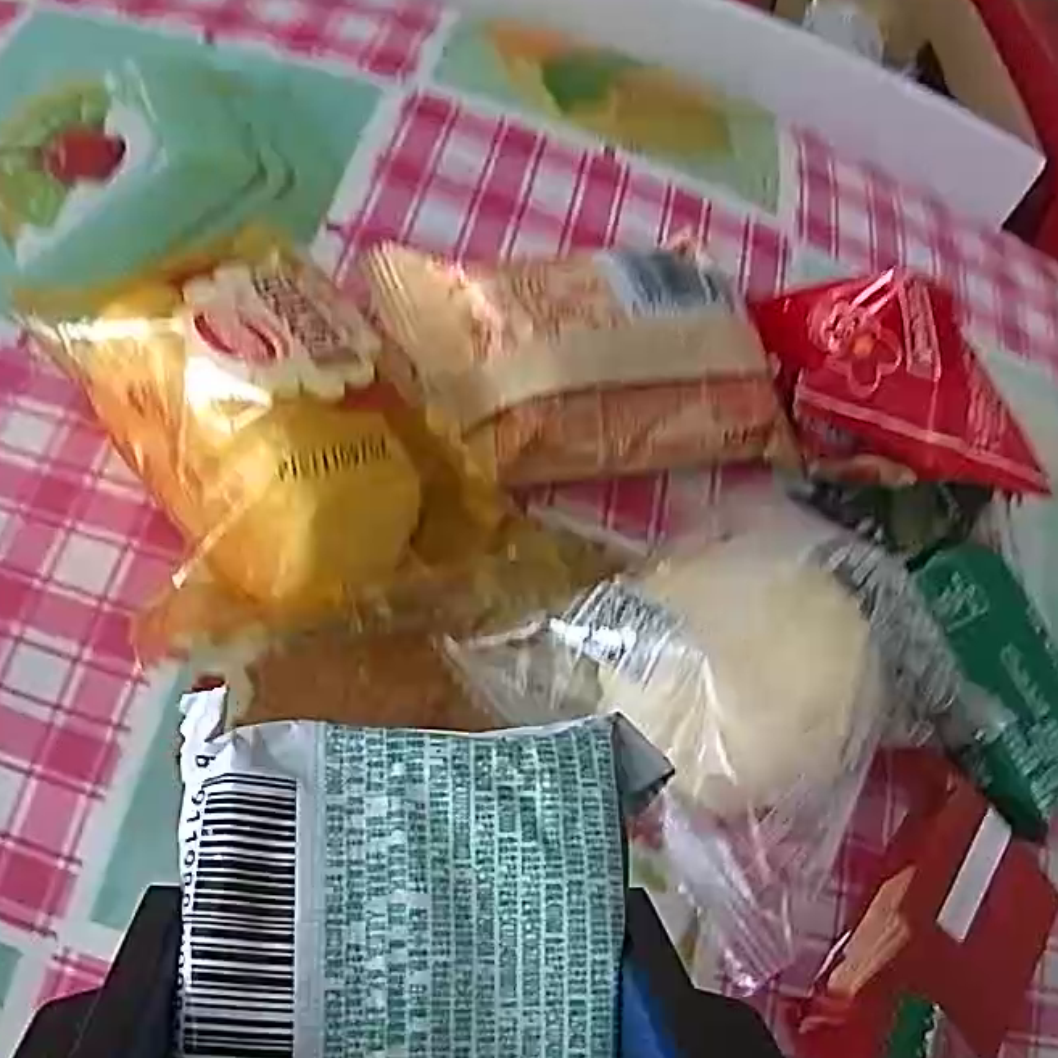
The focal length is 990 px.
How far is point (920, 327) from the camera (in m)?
0.19
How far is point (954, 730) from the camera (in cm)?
17.5
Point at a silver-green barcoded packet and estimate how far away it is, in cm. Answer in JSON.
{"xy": [405, 909], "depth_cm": 10.1}
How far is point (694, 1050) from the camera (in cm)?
8.4
